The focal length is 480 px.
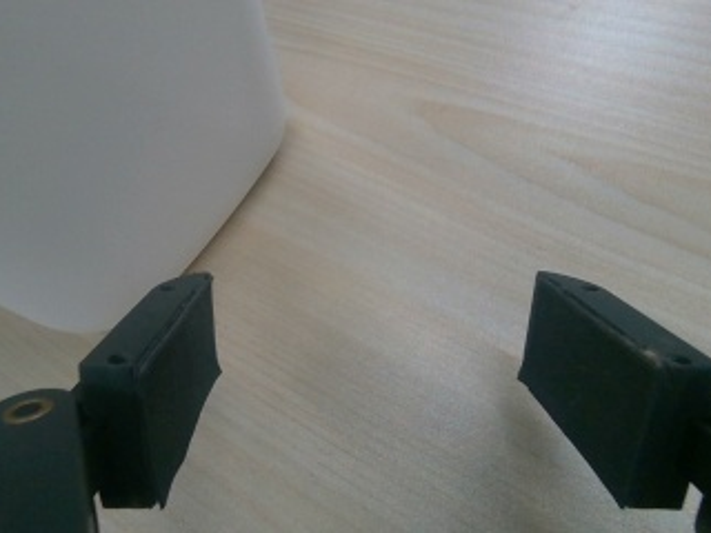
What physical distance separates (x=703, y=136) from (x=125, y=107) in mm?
162

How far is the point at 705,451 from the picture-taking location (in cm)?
6.8

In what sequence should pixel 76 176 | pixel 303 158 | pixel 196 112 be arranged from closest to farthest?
pixel 76 176
pixel 196 112
pixel 303 158

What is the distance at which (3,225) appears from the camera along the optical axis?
92 millimetres

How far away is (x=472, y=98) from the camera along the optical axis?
0.551 ft

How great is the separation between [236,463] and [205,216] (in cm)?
6.8

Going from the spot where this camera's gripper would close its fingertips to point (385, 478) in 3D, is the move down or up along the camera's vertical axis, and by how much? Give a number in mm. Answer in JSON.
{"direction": "down", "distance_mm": 44}

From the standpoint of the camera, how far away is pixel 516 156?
15.5 cm

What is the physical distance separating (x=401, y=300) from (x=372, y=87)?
8.5 centimetres

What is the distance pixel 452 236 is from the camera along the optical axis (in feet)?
0.470

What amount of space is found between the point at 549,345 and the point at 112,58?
0.101m

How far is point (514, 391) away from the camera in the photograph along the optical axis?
12.1 centimetres

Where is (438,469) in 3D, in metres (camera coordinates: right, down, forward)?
(0.019, 0.048, 0.114)

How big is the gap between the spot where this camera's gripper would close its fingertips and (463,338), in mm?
33

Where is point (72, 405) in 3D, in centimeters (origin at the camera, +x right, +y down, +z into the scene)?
(-3.7, 1.8, 6.1)

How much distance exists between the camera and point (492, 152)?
0.156 metres

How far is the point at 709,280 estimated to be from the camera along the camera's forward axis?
130 mm

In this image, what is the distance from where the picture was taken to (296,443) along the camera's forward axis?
0.393 feet

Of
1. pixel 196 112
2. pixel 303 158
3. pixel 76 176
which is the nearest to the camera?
pixel 76 176

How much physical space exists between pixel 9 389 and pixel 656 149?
8.04 inches

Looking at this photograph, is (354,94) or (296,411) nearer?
(296,411)

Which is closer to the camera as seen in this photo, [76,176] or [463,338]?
[76,176]

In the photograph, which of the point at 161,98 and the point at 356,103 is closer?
the point at 161,98

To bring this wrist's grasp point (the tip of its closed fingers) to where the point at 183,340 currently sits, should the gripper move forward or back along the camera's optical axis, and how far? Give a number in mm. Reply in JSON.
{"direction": "back", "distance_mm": 34}

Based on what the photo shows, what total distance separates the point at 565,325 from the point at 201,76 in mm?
98

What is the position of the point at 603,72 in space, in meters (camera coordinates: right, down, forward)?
(0.083, -0.066, 0.167)

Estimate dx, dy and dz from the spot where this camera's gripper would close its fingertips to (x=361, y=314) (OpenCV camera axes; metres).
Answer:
(0.000, 0.007, 0.022)
